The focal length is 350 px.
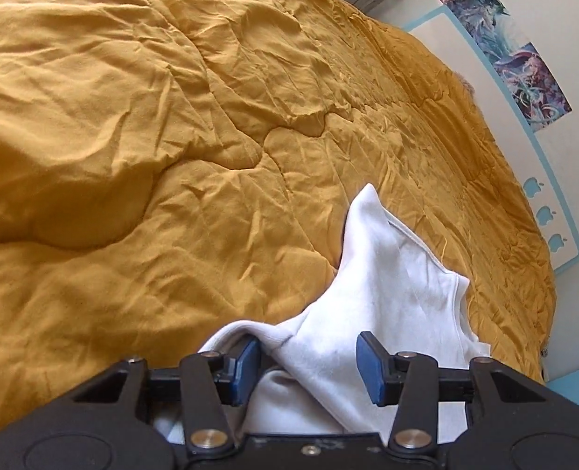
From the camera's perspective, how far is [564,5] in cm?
106.9

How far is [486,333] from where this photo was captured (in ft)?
1.527

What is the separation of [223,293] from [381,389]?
89mm

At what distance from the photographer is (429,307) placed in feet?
1.097

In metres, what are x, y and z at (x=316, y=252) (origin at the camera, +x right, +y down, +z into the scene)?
(0.018, 0.011, 0.235)

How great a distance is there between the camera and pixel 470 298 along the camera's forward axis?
437 millimetres

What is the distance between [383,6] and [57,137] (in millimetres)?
1950

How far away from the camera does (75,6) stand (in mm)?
144

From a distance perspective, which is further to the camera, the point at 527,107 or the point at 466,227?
the point at 527,107

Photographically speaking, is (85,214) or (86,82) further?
(86,82)

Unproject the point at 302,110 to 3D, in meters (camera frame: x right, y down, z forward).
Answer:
(0.011, -0.114, 0.308)

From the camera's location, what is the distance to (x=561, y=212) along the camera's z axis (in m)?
1.436

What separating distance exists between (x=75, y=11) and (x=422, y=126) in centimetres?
103.8

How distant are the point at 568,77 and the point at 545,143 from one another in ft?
1.319

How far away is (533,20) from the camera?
1.203m

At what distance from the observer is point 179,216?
0.523 ft

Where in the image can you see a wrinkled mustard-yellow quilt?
[126,146]

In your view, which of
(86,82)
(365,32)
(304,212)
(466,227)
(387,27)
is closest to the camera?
(86,82)
